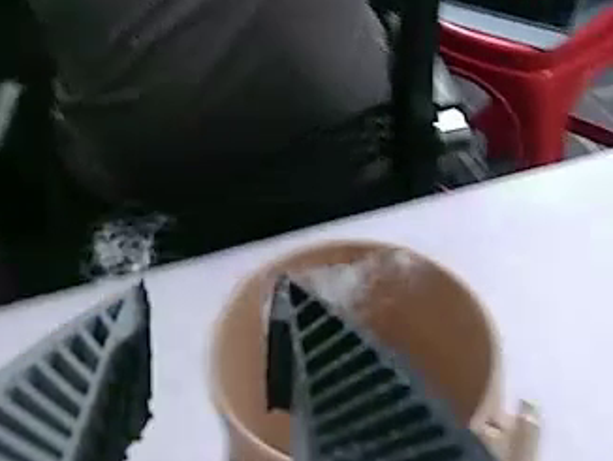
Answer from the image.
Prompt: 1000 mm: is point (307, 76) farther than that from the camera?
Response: no

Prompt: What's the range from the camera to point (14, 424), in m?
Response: Roughly 0.094 m from the viewpoint.

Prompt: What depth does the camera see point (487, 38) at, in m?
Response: Roughly 1.339 m.

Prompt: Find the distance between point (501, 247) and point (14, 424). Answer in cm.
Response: They're about 42.7 cm apart.

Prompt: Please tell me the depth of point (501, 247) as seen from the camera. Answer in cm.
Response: Roughly 49.7 cm from the viewpoint.

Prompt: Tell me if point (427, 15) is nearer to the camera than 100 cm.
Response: yes

